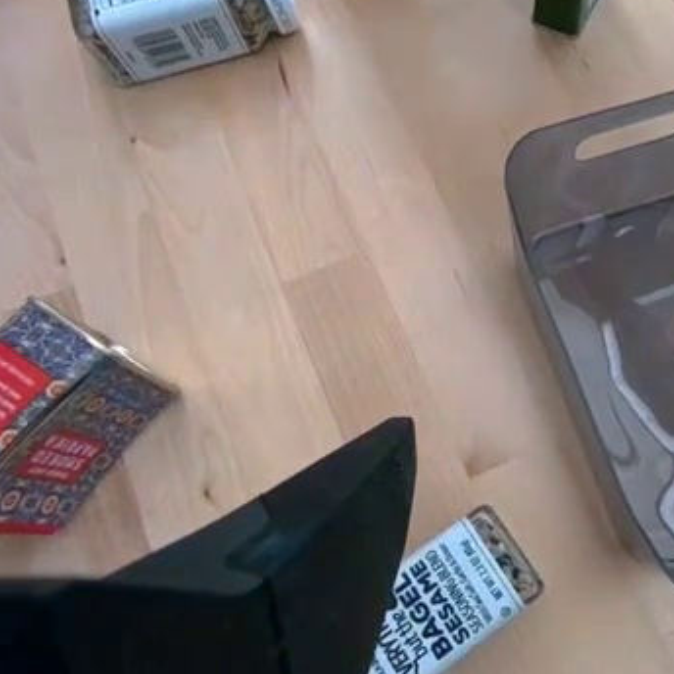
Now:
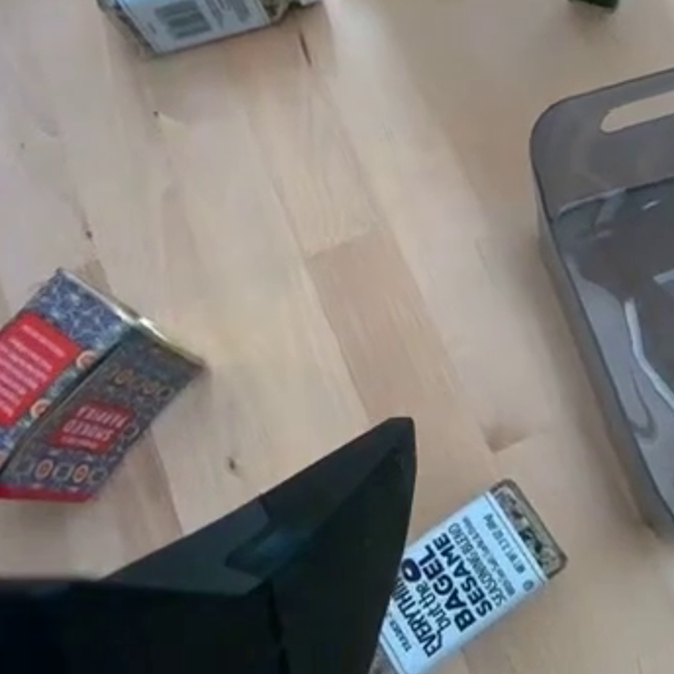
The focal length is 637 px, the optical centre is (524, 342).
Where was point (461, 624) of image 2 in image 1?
[438, 652]
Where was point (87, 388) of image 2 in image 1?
[56, 418]
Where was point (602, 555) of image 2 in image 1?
[580, 579]
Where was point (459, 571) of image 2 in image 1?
[436, 598]
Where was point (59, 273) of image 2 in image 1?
[30, 302]
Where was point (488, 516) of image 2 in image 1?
[465, 542]
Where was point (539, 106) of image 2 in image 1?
[514, 135]
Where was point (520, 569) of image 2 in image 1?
[497, 595]
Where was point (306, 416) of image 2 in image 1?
[282, 442]
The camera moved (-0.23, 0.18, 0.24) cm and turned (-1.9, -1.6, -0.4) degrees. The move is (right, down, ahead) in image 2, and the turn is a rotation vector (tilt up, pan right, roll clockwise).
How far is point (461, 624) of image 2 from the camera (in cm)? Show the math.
Match in image 1: (438, 652)
Lens distortion: small
With the camera's turn undone = (438, 652) rotated by (1.9, 1.6, 0.4) degrees = (455, 625)
Shift in x = 455 - 461 = -6 px, too small to triangulate
Estimated depth: about 23.7 cm
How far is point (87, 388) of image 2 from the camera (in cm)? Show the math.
Match in image 1: (56, 418)
Lens distortion: small
With the camera's turn undone = (56, 418) rotated by (1.9, 1.6, 0.4) degrees = (84, 392)
Shift in y = 392 - 388 = 4 px, too small to triangulate
Estimated depth: about 24.3 cm
